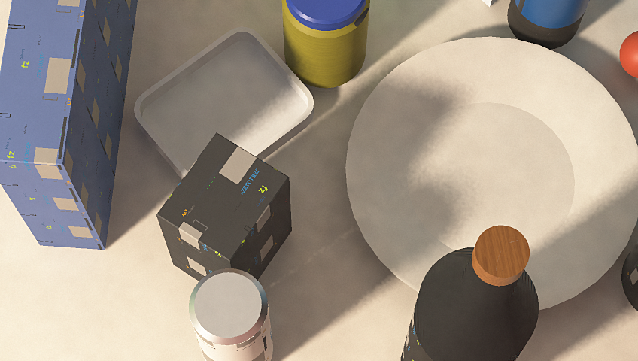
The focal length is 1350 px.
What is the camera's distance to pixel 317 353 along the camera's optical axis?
1027 millimetres

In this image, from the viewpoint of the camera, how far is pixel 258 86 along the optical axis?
109.9cm

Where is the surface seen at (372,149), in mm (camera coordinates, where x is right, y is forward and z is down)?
(42, 1066, -25)

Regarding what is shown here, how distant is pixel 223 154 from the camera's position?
94.9 centimetres

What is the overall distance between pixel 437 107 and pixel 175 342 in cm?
28.1

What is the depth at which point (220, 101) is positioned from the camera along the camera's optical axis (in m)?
1.094

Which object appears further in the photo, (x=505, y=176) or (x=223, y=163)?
(x=505, y=176)

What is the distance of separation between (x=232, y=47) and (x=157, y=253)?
7.27 inches

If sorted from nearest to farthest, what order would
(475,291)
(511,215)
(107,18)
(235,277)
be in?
(475,291) < (235,277) < (107,18) < (511,215)

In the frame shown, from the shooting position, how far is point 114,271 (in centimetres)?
104.8

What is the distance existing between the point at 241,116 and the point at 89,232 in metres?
0.162

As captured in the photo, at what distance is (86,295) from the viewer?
104.1cm

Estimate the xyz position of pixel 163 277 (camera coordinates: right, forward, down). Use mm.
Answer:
(-120, 1047, 75)

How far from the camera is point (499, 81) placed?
109.4 cm

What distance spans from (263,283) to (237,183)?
0.426 feet

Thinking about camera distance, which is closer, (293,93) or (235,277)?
(235,277)

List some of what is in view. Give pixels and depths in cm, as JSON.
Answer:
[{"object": "box", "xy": [226, 213], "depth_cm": 93.4}, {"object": "can", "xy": [231, 317], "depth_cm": 89.8}]

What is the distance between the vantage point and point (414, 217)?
1058mm
